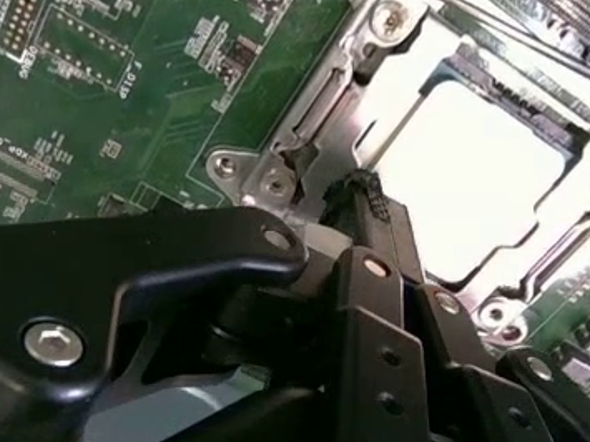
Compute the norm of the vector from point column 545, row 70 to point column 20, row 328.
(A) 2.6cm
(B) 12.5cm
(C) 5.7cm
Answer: B
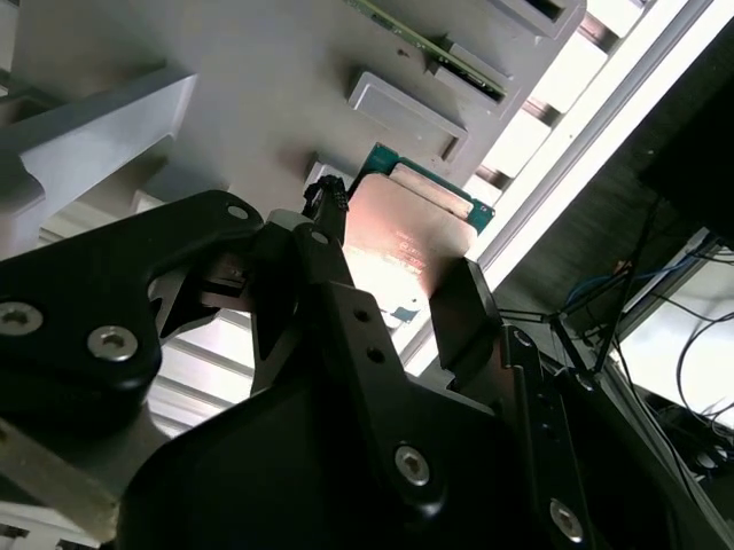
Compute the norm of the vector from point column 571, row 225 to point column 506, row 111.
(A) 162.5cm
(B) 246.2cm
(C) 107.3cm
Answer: C
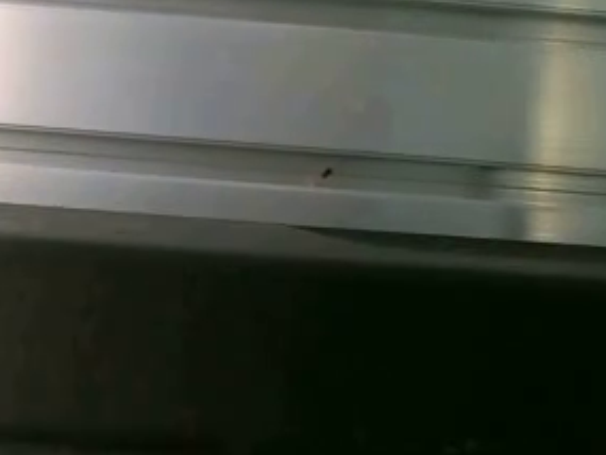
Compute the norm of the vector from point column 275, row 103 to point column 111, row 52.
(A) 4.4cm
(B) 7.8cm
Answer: A
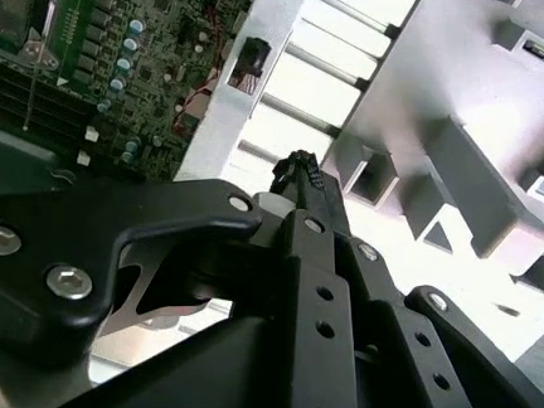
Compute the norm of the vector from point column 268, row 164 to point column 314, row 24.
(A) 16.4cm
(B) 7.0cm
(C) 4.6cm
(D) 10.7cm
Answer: D
